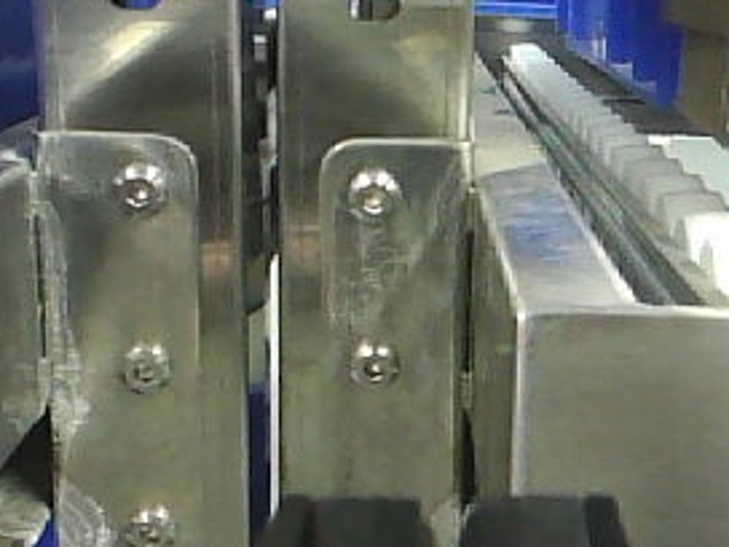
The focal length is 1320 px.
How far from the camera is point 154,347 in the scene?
339 millimetres

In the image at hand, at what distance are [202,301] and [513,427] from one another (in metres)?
0.123

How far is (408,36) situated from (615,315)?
0.116m

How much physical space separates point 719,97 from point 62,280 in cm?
27.1

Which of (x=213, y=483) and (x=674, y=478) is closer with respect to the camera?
(x=674, y=478)

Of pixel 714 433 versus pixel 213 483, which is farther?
pixel 213 483

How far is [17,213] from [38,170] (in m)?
0.012

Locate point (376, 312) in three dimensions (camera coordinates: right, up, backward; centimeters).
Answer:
(0.3, -1.0, -34.2)

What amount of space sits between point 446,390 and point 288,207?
0.063 m

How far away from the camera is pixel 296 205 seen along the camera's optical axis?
331 millimetres

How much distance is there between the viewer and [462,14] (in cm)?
31.4

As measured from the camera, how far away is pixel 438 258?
337 mm

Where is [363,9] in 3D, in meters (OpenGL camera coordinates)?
(0.000, 0.063, -0.315)

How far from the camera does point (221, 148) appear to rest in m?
0.322

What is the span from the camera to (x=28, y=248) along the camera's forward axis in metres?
0.321

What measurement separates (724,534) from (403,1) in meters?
0.148

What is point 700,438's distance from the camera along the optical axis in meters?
0.228

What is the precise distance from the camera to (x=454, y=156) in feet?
1.078

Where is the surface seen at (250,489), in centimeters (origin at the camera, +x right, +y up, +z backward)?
(-3.1, -5.8, -36.3)

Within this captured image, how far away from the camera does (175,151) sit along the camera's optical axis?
12.67 inches
